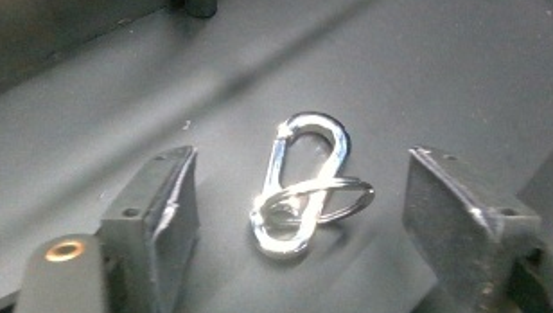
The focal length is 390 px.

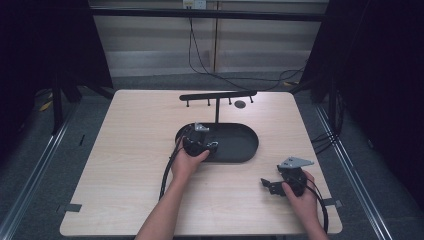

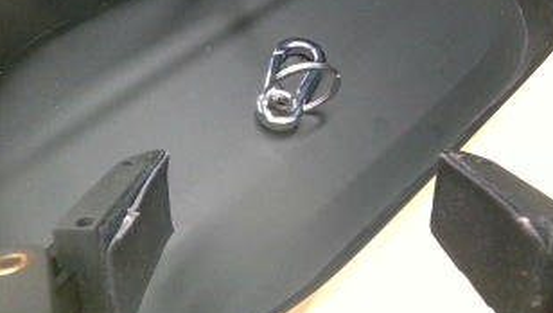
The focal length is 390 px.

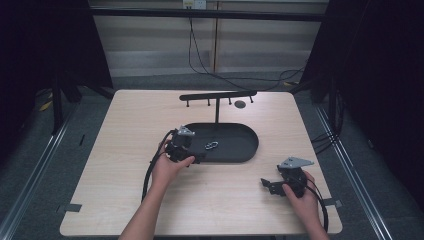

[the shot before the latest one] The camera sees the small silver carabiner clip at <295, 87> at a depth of 7 in.
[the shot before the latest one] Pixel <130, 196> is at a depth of 3 in.
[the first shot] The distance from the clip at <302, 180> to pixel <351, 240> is 1 in.
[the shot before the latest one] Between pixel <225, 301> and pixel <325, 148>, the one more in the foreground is pixel <225, 301>.
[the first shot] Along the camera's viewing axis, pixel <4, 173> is 4 in out.
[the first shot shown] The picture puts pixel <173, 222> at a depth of 3 in.
